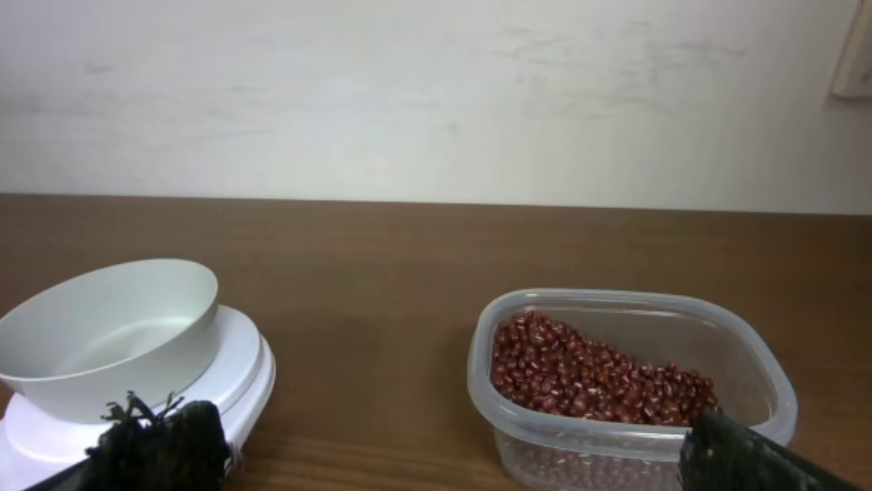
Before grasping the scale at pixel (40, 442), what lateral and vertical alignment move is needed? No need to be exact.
Left by 234 millimeters, then down by 135 millimeters
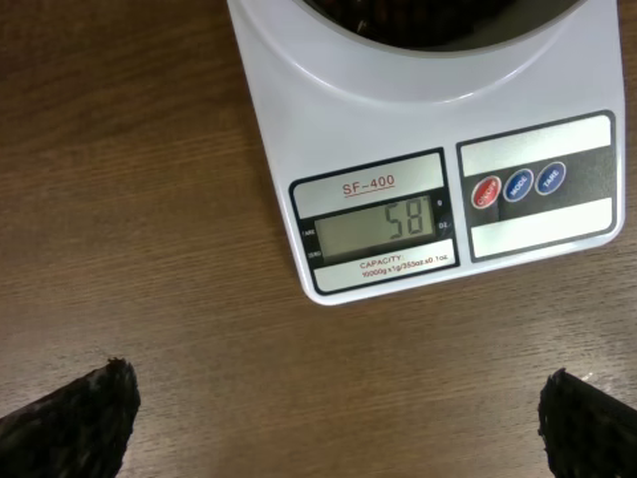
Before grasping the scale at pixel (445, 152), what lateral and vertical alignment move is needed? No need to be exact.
Right by 42 millimeters, then up by 25 millimeters
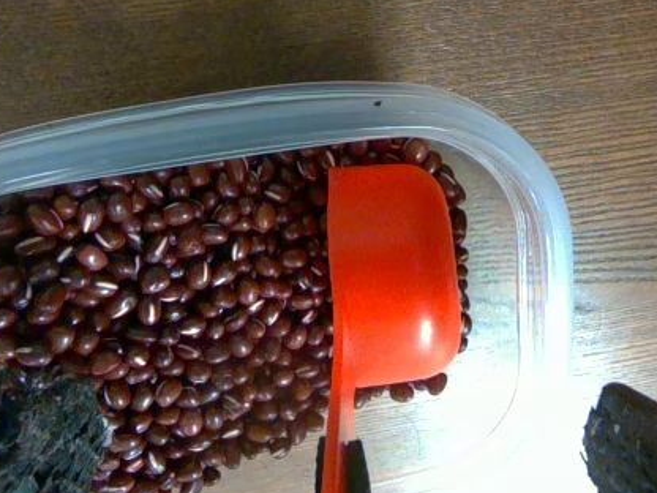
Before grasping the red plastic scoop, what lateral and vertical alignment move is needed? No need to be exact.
Right by 9 millimeters, then up by 17 millimeters
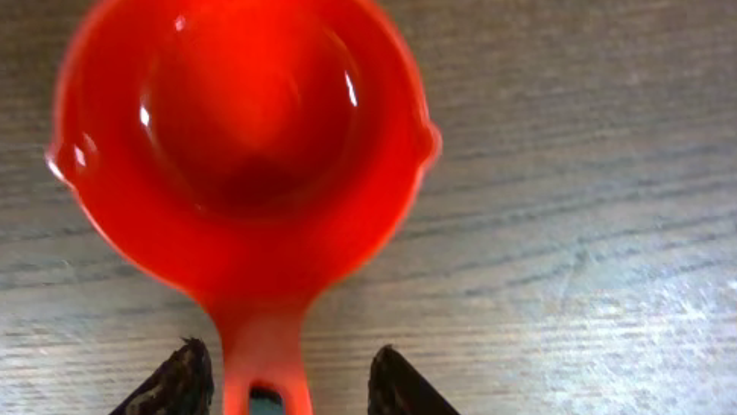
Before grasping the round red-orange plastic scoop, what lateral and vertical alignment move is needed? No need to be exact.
Left by 10 millimeters, then up by 36 millimeters
